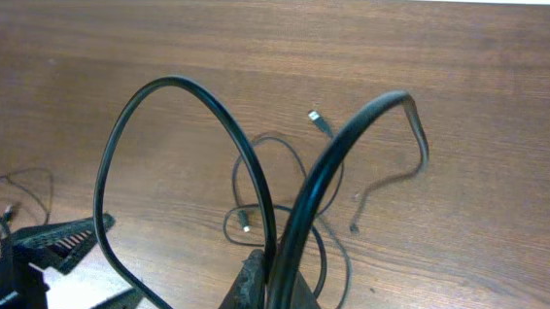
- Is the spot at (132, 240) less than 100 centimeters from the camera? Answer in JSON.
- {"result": true}
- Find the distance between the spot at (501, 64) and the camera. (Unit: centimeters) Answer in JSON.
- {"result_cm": 46.4}
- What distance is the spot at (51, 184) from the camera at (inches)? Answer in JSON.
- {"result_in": 22.4}
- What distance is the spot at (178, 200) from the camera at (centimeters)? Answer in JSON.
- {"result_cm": 51.7}
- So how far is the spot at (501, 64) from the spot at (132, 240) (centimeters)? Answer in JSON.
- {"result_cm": 63.7}
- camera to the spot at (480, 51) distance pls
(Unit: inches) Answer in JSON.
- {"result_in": 18.6}
